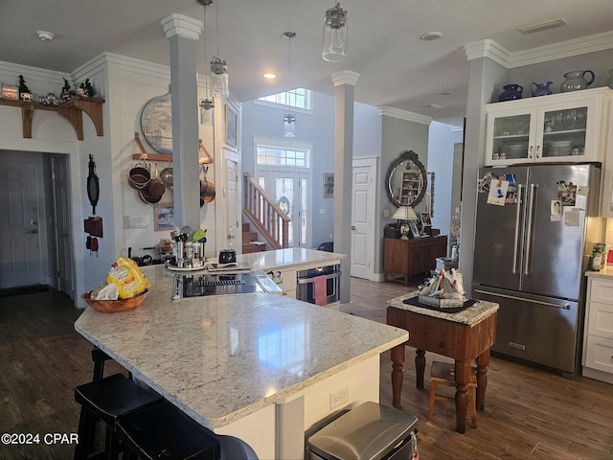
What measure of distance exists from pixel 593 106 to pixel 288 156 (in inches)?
243

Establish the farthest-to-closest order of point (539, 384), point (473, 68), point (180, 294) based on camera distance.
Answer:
point (473, 68)
point (539, 384)
point (180, 294)

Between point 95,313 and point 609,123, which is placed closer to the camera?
point 95,313

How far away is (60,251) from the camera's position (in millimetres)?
5660

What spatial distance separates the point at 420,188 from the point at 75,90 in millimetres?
5445

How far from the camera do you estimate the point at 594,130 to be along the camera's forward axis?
10.6 ft

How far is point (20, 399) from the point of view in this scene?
9.41 ft

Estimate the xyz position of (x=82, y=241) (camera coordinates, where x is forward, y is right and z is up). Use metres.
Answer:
(4.99, -2.79, -0.15)

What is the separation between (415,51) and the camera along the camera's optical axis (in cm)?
389

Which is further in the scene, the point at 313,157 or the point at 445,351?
the point at 313,157

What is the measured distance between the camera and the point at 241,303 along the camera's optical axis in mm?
2178

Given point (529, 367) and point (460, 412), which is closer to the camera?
point (460, 412)

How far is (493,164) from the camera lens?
3.77 metres

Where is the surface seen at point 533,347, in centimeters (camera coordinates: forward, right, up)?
(341, 193, -100)

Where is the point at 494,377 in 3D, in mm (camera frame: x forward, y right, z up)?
(3273, 1539, -1202)

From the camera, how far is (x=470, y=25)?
3.30 meters

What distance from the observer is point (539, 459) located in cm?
225

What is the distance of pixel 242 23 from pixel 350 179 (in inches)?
82.2

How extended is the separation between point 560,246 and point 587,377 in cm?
110

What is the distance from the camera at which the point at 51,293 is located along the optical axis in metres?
5.68

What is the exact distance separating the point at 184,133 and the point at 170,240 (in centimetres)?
161

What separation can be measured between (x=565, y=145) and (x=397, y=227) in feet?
11.5

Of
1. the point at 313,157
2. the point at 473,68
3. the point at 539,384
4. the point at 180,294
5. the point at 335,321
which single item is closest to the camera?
the point at 335,321
